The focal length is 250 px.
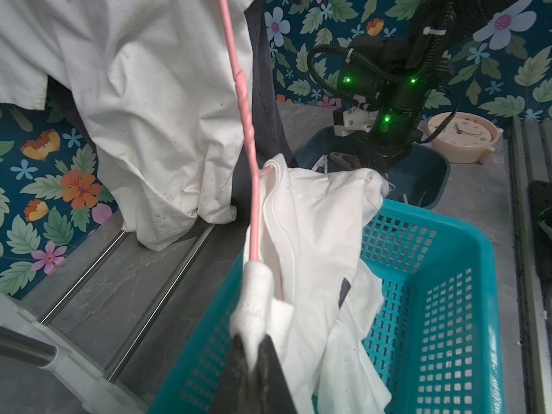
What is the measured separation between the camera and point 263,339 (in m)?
0.085

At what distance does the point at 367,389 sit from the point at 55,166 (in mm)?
582

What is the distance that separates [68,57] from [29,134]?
21.9cm

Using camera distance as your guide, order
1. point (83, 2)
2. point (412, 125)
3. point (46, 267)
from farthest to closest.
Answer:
point (46, 267) → point (412, 125) → point (83, 2)

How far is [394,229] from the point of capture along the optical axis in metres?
0.365

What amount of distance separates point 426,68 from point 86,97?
0.404 meters

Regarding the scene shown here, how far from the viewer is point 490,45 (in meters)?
0.563

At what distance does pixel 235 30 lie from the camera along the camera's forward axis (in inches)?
9.37

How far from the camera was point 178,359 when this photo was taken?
237 millimetres

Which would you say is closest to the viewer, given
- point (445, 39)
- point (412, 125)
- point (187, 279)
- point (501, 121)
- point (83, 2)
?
point (83, 2)

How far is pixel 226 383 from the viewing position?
6.8 centimetres

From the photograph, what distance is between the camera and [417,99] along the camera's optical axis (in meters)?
0.343

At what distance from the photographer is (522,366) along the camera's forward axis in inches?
12.57

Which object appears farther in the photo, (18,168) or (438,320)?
(18,168)

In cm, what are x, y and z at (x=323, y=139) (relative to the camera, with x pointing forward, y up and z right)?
(53.9, 13.5, 9.9)

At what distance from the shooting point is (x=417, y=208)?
0.341m

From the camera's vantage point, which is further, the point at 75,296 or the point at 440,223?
the point at 75,296

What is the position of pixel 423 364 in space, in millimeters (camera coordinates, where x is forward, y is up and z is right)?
(294, -169, 167)

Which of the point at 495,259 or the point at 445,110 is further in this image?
the point at 445,110

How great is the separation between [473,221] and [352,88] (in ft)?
1.012

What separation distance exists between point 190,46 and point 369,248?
0.351 m

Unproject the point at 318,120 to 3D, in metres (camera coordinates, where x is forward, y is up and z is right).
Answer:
(0.722, 0.234, 0.119)

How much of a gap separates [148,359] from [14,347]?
0.150m
